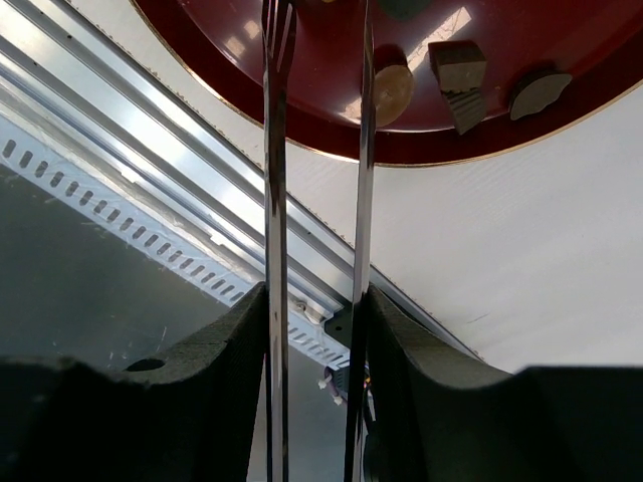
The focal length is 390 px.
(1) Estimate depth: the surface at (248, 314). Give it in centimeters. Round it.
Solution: 11 cm
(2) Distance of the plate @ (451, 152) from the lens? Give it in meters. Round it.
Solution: 0.23 m
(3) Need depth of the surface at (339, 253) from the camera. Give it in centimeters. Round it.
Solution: 32 cm
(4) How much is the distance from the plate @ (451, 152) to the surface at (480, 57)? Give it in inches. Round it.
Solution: 2 in
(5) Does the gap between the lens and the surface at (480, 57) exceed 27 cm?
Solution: No
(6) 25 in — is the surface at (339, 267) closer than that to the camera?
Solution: Yes
